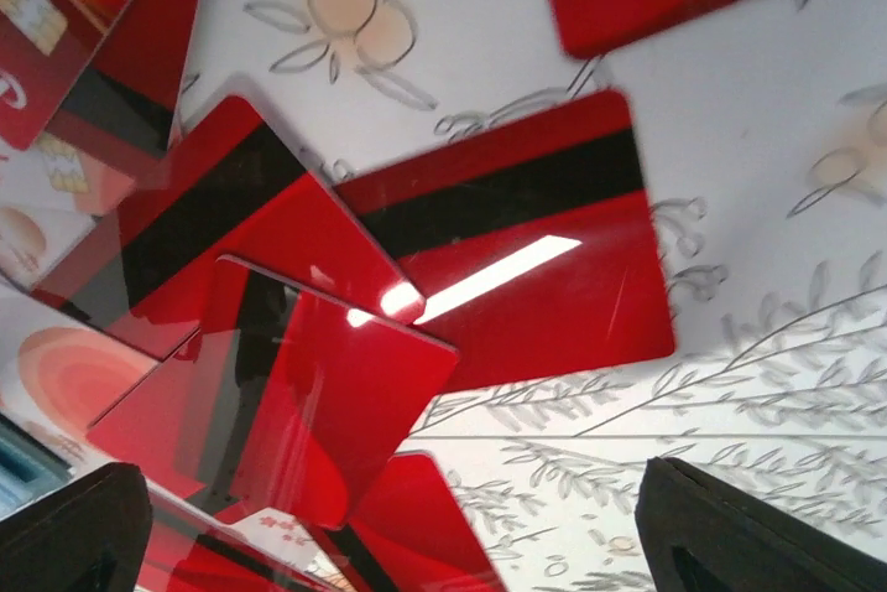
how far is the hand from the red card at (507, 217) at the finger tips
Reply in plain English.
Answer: Measured at the fingertips, my distance to the red card at (507, 217) is 5.2 cm.
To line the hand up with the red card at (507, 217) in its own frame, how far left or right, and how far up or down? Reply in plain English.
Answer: In the end effector's frame, pointing the fingers straight at the red card at (507, 217) calls for a shift of 1.8 cm to the right and 4.5 cm up.
